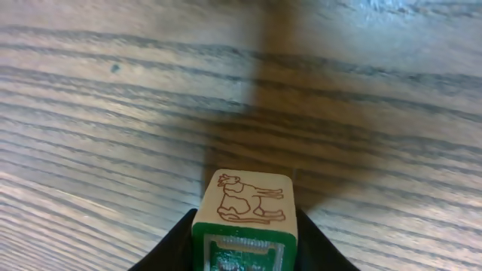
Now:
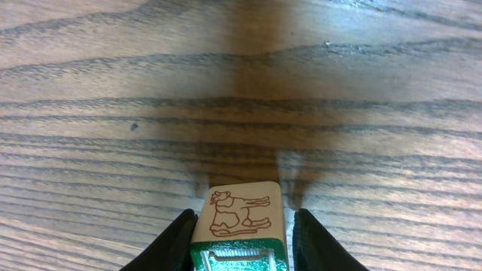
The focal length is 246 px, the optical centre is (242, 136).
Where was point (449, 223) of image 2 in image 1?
[442, 218]
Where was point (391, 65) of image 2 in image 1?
[403, 26]
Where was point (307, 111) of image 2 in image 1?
[304, 71]
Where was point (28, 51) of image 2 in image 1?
out of view
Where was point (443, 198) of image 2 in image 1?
[440, 189]
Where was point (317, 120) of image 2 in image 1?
[314, 82]
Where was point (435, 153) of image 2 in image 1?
[438, 136]
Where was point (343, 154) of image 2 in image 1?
[337, 126]
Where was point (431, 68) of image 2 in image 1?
[447, 35]
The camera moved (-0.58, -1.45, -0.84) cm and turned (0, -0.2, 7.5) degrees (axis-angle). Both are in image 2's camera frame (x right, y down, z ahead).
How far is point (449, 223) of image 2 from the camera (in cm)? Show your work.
In image 1: (442, 218)
Lens distortion: small
Corrected for the turn = (442, 218) rotated by (0, 0.2, -7.5) degrees = (452, 191)
Shift in y = 191 - 223 = -32 px
Pixels from centre = 191 - 136 = 55 px
Depth = (focal length * move down - pixels from centre * move ahead) / shift = (246 * (-1.45) - 55 * (-0.84)) / (-32) = (-356.7 - (-46.2)) / (-32) = -310.5 / (-32) = 9.7 cm
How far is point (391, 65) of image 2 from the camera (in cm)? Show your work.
In image 1: (403, 26)
Lens distortion: small
Corrected for the turn = (403, 26) rotated by (0, 0.2, -7.5) degrees = (388, 6)
Shift in y = 6 - 65 = -59 px
Pixels from centre = 6 - 136 = -130 px
Depth = (focal length * move down - pixels from centre * move ahead) / shift = (246 * (-1.45) - (-130) * (-0.84)) / (-59) = (-356.7 - 109.2) / (-59) = -465.9 / (-59) = 7.9 cm
